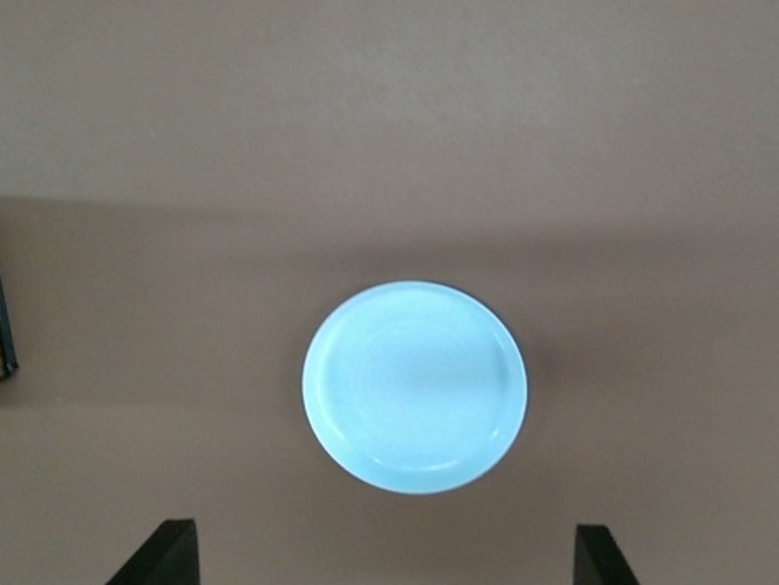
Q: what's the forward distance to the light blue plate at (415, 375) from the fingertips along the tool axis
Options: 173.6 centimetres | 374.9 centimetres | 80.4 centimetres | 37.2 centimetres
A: 37.2 centimetres
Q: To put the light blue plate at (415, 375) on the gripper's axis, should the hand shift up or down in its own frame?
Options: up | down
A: down
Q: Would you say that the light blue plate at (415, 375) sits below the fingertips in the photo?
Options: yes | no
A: no
